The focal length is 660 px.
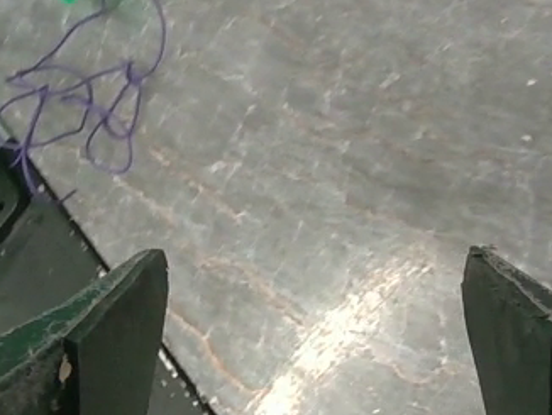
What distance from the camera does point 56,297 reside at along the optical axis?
38.9 centimetres

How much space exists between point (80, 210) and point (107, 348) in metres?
0.299

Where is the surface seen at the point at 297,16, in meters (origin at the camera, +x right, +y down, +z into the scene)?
(0.012, -0.103, 0.352)

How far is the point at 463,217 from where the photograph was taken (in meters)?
0.292

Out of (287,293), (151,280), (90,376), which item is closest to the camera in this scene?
(90,376)

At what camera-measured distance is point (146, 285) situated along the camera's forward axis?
13.6cm

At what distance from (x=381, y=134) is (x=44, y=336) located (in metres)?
0.240

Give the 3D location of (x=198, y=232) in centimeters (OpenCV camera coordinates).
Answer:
(-4.0, 1.3, 35.5)

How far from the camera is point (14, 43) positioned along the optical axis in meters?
0.452

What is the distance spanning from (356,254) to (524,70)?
11.4 centimetres

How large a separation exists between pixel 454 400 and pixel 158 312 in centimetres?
17.9

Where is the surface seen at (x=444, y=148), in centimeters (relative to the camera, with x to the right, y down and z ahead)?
(7.8, -2.7, 30.2)

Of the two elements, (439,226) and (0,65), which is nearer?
(439,226)

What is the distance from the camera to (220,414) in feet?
1.083

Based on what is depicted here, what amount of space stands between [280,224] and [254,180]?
29 mm

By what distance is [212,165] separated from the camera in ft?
1.180

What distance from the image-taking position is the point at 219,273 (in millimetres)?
345

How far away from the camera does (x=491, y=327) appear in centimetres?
12.4

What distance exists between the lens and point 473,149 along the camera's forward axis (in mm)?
296

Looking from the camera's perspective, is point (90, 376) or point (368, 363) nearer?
point (90, 376)

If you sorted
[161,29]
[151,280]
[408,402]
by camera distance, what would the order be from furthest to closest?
[161,29]
[408,402]
[151,280]

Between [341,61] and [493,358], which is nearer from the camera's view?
[493,358]
